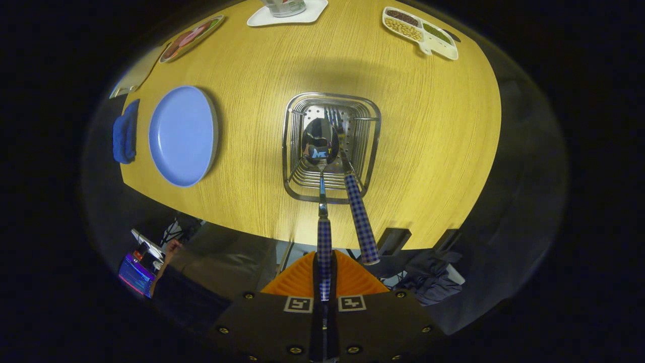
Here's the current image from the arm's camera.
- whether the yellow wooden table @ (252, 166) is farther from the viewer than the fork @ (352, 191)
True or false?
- True
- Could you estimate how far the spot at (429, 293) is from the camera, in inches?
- 25.1 in
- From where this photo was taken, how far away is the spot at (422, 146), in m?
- 0.228 m
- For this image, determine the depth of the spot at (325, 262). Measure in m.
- 0.118 m
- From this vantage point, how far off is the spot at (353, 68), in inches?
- 6.9 in
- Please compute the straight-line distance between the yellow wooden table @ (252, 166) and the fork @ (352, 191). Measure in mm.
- 179 mm
